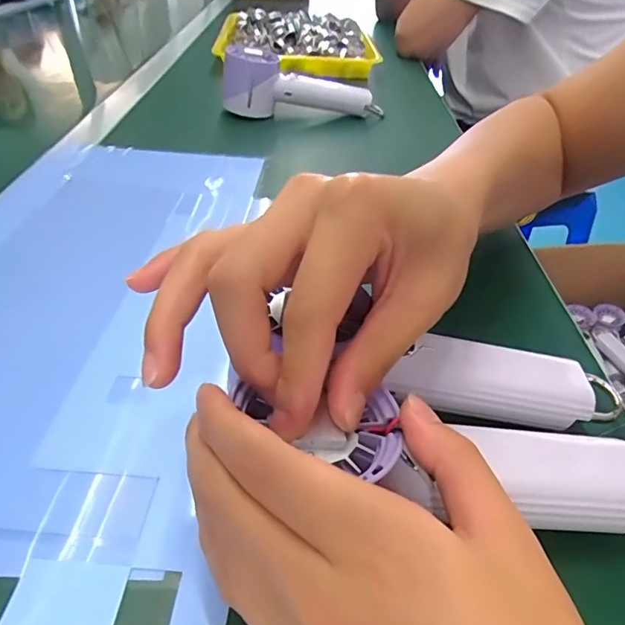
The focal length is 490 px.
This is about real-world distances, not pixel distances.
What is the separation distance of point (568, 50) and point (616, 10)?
9.4 cm

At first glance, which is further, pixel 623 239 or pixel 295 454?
pixel 623 239

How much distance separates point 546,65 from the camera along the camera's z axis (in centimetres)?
89.5

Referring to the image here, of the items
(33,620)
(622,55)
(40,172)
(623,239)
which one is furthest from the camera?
(623,239)

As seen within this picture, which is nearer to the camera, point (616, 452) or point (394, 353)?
point (394, 353)

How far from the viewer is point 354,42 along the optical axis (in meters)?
0.847

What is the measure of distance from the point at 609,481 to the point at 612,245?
3.162 ft

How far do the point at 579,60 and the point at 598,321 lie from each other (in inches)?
19.11

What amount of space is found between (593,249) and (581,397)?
898mm

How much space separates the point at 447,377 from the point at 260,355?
0.350 ft

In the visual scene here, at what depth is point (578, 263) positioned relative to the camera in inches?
39.93

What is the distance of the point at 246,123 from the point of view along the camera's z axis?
0.587 metres

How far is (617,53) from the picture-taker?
12.87 inches

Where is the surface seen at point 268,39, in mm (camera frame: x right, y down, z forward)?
(-72, -434, 829)

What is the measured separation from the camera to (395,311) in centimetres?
18.0

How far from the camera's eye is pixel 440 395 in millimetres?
228

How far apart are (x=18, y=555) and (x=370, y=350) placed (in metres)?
0.160

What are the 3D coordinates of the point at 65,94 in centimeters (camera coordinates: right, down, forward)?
(-93.0, -80.7, 191.6)

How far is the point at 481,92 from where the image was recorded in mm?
991

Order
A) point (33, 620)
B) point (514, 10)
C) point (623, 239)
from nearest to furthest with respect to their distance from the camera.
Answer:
1. point (33, 620)
2. point (514, 10)
3. point (623, 239)

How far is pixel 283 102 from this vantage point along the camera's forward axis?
1.973ft

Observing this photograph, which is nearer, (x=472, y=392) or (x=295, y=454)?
(x=295, y=454)

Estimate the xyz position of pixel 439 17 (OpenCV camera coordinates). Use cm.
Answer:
(21.0, -48.3, 85.7)
